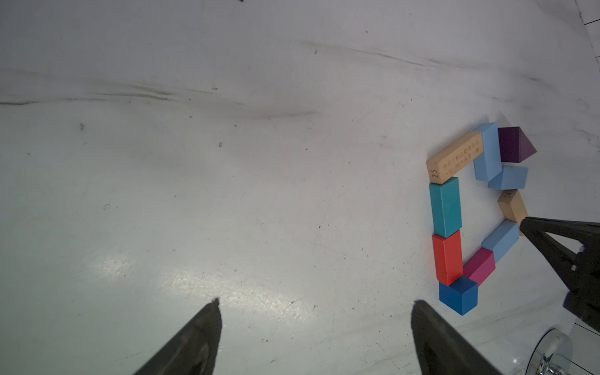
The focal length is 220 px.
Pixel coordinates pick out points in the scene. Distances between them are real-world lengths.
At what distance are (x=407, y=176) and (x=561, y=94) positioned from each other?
1.100 ft

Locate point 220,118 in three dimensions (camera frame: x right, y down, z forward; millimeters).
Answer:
(-55, -45, 154)

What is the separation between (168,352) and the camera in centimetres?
7.1

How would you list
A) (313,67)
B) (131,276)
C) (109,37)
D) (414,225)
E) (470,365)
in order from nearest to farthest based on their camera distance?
1. (470,365)
2. (109,37)
3. (131,276)
4. (313,67)
5. (414,225)

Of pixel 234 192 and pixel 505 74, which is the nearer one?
pixel 234 192

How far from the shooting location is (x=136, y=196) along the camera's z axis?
14.4cm

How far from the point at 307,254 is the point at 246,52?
15.8 centimetres

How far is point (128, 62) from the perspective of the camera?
13.0 cm

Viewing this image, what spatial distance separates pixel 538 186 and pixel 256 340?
47.1 cm

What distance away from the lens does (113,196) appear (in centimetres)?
13.9

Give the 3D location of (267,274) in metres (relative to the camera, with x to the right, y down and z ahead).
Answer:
(-0.027, 0.068, 0.189)

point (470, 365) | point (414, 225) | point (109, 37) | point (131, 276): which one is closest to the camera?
point (470, 365)

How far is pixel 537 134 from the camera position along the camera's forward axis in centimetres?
32.3

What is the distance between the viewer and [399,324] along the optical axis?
269mm

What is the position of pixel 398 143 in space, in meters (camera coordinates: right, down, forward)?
(0.099, -0.042, 0.220)

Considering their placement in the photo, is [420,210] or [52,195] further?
[420,210]

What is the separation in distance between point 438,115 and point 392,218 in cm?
11.7

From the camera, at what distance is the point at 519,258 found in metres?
0.365

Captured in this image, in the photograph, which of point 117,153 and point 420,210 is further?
point 420,210

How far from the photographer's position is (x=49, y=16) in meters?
0.116

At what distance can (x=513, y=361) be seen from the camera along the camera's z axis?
0.428 meters

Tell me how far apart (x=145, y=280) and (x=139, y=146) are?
84 millimetres

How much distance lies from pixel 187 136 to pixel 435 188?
24.4 cm
